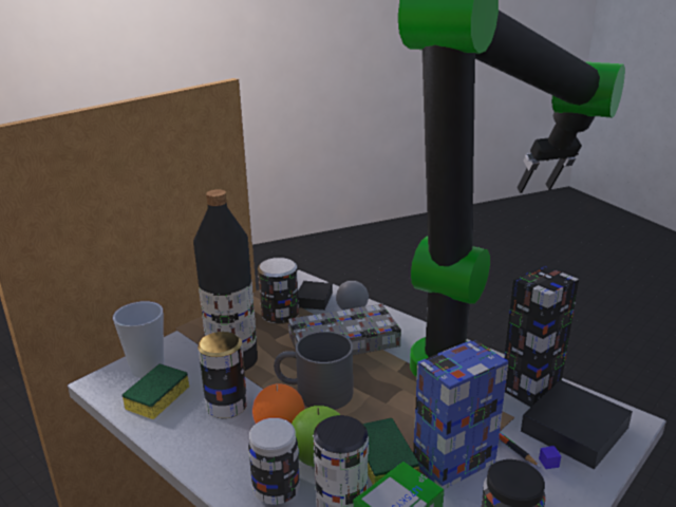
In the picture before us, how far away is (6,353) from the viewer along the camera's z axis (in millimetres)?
2530

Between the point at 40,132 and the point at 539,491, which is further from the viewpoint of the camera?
the point at 40,132

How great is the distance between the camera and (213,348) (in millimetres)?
924

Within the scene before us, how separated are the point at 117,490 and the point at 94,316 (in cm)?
45.0

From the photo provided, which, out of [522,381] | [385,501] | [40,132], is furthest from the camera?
[40,132]

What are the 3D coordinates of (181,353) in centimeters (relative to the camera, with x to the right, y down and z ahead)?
(-28.4, 18.1, 112.6)

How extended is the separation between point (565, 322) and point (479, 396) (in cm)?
23.9

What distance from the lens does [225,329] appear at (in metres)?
1.027

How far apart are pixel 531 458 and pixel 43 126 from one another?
93.8 centimetres

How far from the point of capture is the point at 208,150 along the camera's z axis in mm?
1346

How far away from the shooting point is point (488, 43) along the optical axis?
31.00 inches

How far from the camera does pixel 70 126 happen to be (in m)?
1.098

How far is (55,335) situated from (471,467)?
80.7cm

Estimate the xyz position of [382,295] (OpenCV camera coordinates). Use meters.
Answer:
(0.207, 0.194, 2.934)

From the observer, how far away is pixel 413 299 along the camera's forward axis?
289.6 centimetres

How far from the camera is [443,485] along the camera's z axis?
0.829 meters
